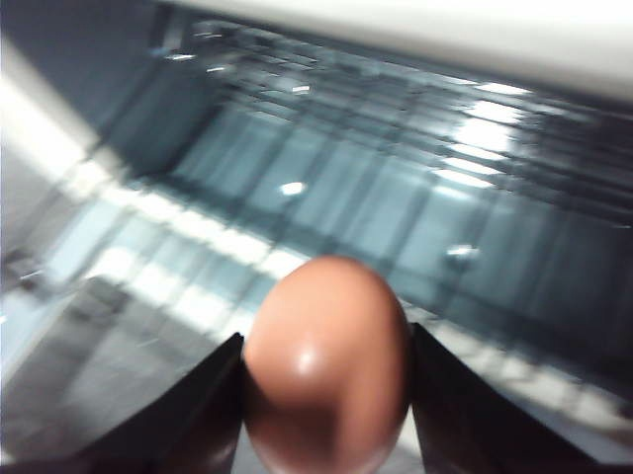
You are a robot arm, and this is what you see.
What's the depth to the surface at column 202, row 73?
I'd estimate 11.1in.
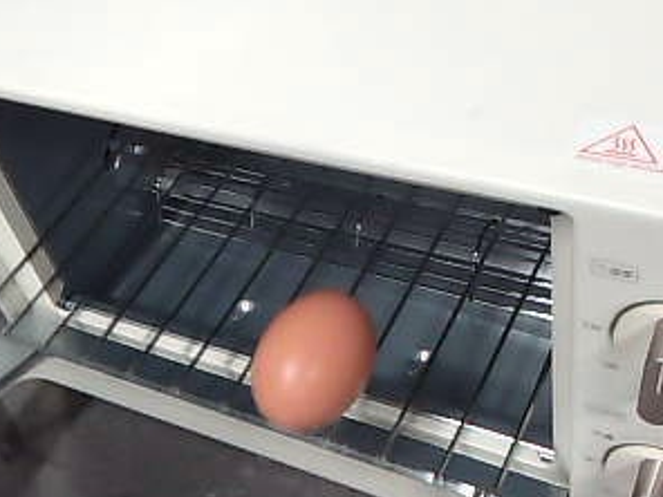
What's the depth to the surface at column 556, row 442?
I'd estimate 14.7in.
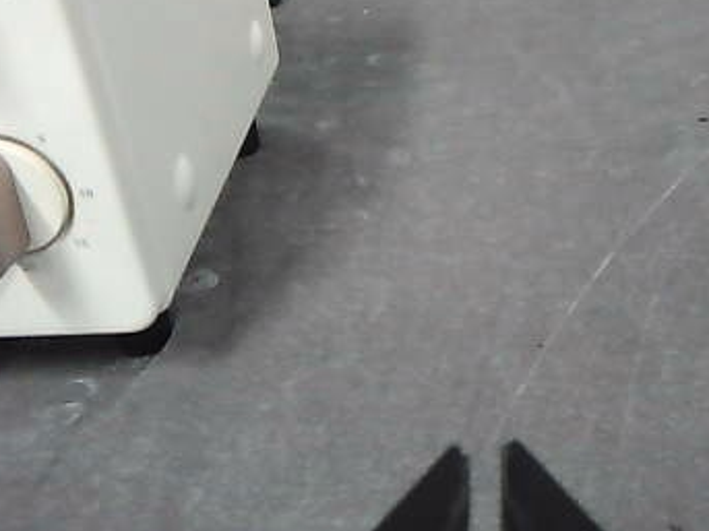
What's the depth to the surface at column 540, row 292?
I'd estimate 13.4in.
